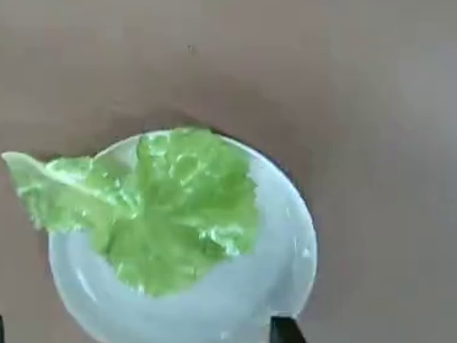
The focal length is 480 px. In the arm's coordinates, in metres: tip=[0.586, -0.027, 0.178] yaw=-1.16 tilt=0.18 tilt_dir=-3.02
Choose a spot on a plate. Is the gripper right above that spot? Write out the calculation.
Plate: at (204, 328)
Going straight down, the gripper lands at: (168, 174)
Offset right in the picture: about 0.026 m
Offset up in the picture: about -0.123 m
Picture right, in the arm's axes = (cos(yaw), sin(yaw)) = (cos(-1.16), sin(-1.16)) = (0.399, -0.917)
Picture up, in the arm's axes = (-sin(yaw), cos(yaw)) = (0.917, 0.399)
Move = offset right * picture right + offset up * picture up = 0.026 * (0.399, -0.917) + (-0.123) * (0.917, 0.399) = (-0.102, -0.073) m
Target = tip + move = (0.586, -0.027) + (-0.102, -0.073) = (0.484, -0.100) m
Length of the move = sqrt((-0.102)^2 + (-0.073)^2) = 0.125 m
Lined up (within 0.02 m)? 0.125 >= 0.02, so no
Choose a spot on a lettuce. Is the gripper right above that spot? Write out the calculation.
Lettuce: at (166, 218)
Going straight down, the gripper lands at: (168, 174)
Offset right in the picture: about -0.002 m
Offset up in the picture: about -0.032 m
Picture right, in the arm's axes = (cos(yaw), sin(yaw)) = (cos(-1.16), sin(-1.16)) = (0.399, -0.917)
Picture up, in the arm's axes = (-sin(yaw), cos(yaw)) = (0.917, 0.399)
Move = offset right * picture right + offset up * picture up = -0.002 * (0.399, -0.917) + (-0.032) * (0.917, 0.399) = (-0.030, -0.011) m
Target = tip + move = (0.586, -0.027) + (-0.030, -0.011) = (0.556, -0.038) m
Length of the move = sqrt((-0.030)^2 + (-0.011)^2) = 0.032 m
Lined up (within 0.02 m)? 0.032 >= 0.02, so no
